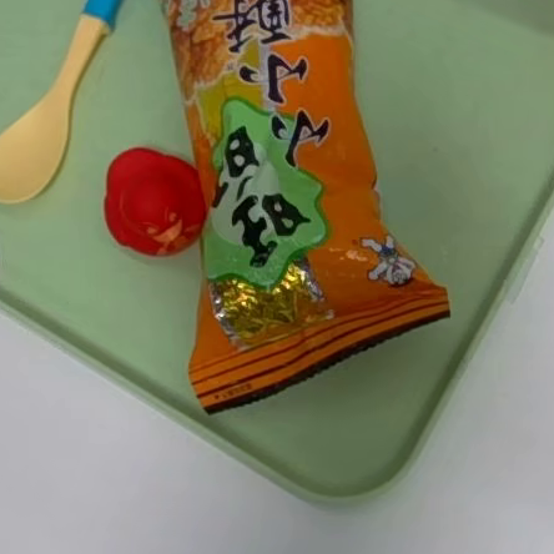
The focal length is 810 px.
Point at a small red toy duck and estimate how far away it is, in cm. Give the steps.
Position in the image: (155, 201)
Endpoints: (149, 255), (161, 151)
Size in the image = √((161 - 149)² + (255 - 151)²) = 105 px
Physical size ≈ 4.7 cm
Depth = focal length · physical size / size in the image = 810 · 4.7 / 105 = 36.3 cm
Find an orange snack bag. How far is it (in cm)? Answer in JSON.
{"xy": [290, 156], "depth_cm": 31.3}
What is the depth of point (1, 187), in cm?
39.6
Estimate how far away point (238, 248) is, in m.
0.306
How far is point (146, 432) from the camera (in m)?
0.352
